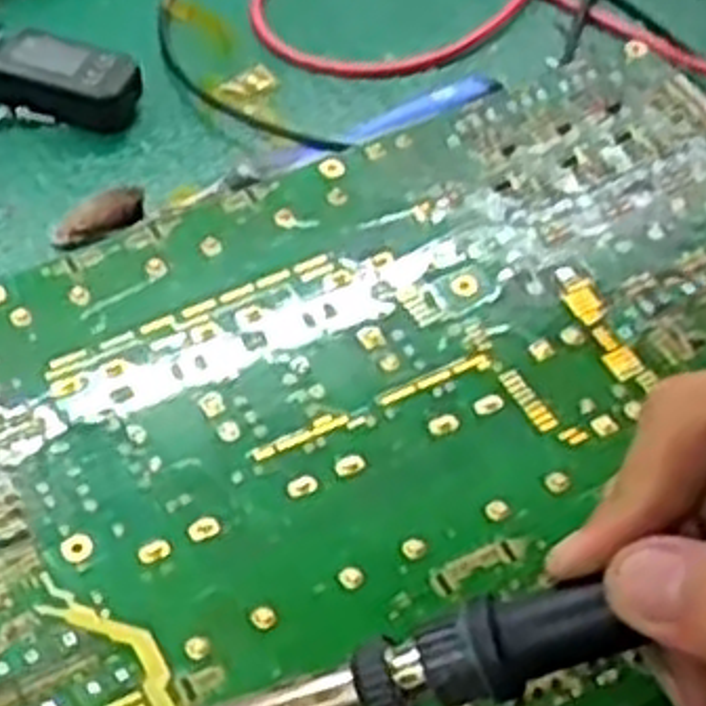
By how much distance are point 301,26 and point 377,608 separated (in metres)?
0.298

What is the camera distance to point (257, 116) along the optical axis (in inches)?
19.65

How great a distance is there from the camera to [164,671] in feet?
0.995

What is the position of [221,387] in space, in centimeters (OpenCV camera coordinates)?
(-3.6, 1.0, 35.9)

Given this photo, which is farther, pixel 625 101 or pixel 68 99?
pixel 68 99

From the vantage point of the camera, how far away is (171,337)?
37.1 cm

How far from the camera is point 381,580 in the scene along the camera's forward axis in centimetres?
32.1

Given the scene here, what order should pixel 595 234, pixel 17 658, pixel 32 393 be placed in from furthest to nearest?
pixel 595 234 > pixel 32 393 > pixel 17 658

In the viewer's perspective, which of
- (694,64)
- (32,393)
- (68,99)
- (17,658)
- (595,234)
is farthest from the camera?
(694,64)

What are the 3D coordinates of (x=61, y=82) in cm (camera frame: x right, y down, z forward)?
(-10.3, -9.5, 47.7)

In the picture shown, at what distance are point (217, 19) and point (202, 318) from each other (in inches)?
7.69

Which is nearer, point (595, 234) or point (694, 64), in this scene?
point (595, 234)

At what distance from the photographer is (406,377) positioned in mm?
364

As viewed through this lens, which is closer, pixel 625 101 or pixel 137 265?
pixel 137 265

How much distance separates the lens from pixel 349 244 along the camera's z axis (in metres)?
0.393

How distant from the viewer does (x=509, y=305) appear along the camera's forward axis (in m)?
0.379

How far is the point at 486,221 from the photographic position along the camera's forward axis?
40.1cm

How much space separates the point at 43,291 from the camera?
0.381 m

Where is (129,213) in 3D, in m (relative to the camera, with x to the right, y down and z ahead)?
(-0.074, -0.045, 0.438)

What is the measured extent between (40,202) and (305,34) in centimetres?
14.1

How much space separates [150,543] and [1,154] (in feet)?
0.674

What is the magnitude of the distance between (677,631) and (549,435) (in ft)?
0.362

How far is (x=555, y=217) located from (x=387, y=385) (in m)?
0.081
